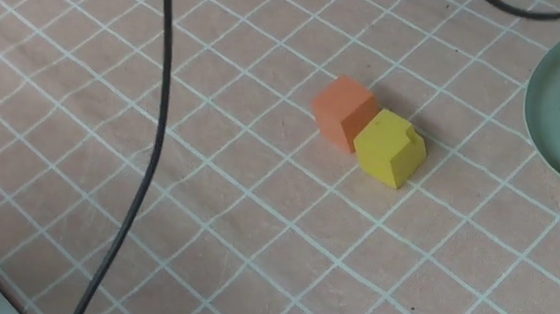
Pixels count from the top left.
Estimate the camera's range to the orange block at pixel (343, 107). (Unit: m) That's 0.613 meters.
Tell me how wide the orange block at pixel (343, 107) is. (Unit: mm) 40 millimeters, roughly.
